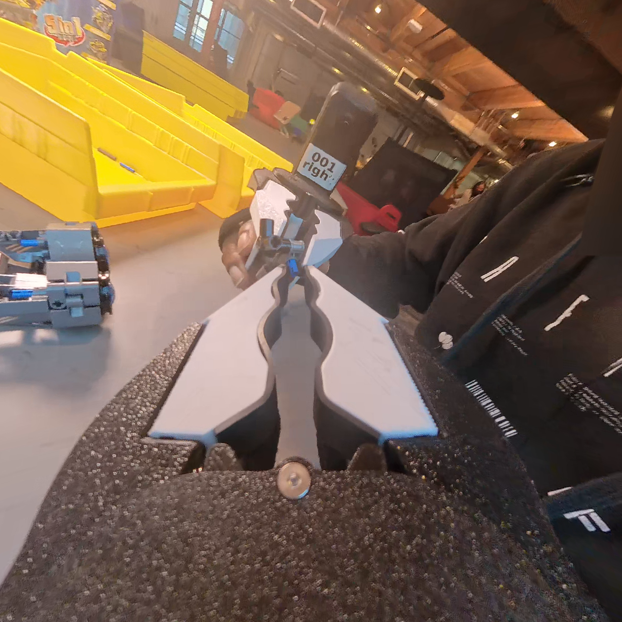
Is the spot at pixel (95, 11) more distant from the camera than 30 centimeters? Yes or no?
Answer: Yes.
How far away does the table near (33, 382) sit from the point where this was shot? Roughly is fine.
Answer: Around 16 centimeters.
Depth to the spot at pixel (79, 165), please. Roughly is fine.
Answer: Around 22 centimeters.
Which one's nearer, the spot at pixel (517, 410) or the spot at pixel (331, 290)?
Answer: The spot at pixel (331, 290).
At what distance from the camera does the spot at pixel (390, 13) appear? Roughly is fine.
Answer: Around 440 centimeters.
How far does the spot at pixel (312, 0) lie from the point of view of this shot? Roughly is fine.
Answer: Around 445 centimeters.
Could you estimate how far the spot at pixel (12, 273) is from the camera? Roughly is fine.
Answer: Around 19 centimeters.
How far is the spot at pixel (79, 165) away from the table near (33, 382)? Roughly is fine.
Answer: Around 18 centimeters.
